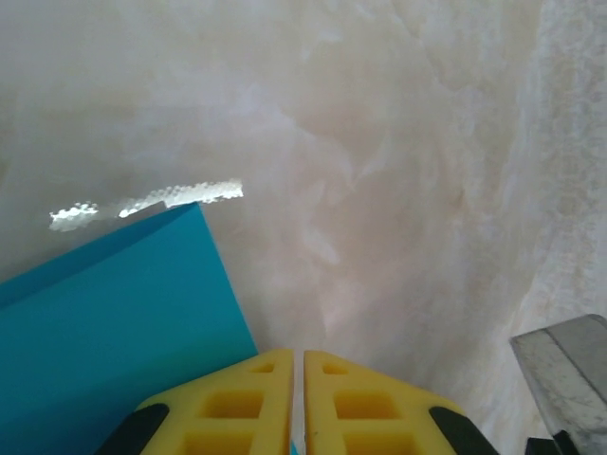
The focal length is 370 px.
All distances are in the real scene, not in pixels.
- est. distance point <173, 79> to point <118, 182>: 2.4 cm
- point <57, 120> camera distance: 6.4 cm
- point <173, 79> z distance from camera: 7.7 cm
